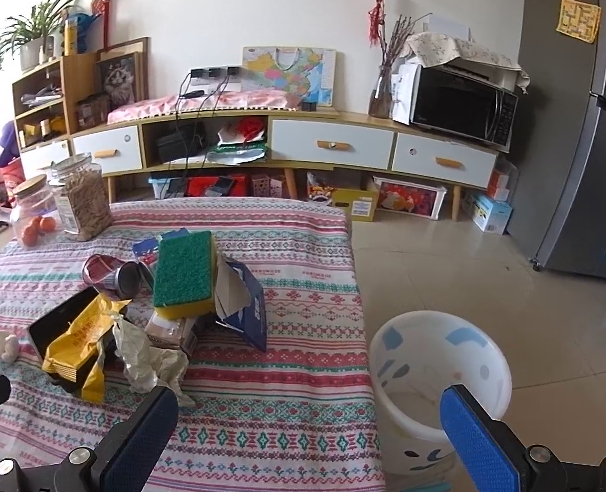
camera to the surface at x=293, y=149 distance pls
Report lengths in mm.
Around 1190 mm.

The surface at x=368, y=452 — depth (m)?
About 0.222 m.

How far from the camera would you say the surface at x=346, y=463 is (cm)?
Around 21.5 cm.

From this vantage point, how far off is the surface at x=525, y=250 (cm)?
It's roughly 116.5 cm from the lens.

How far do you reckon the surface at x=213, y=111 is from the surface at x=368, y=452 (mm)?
approx 1200 mm

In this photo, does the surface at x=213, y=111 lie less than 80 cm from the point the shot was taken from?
No

